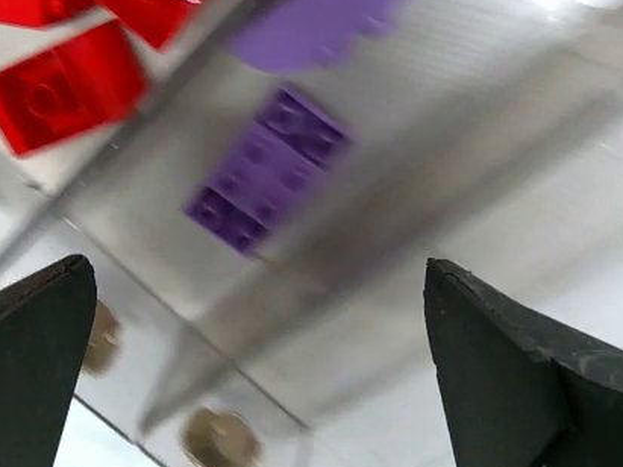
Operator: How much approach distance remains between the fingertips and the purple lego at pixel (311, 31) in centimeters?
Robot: 6.5 centimetres
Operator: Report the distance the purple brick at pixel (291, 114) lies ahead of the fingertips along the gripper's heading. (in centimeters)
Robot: 6.5 centimetres
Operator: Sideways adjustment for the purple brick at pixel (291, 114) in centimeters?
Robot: Right 0.9 centimetres
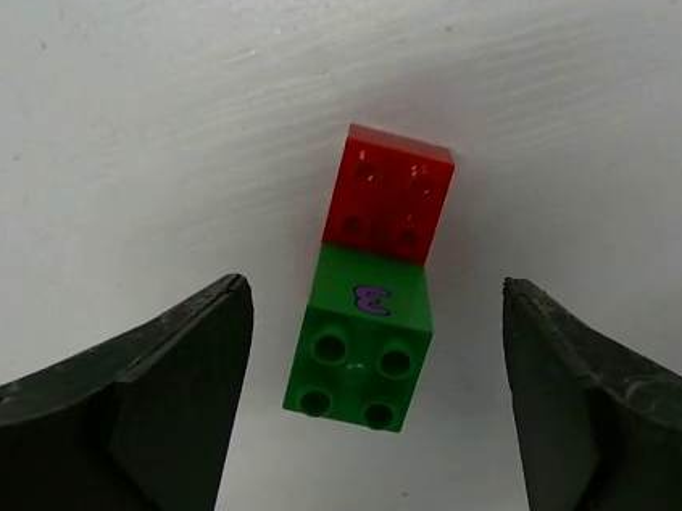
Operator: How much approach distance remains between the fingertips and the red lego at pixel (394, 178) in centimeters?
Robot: 4.1 centimetres
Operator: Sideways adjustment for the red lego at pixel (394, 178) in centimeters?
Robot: Right 0.4 centimetres
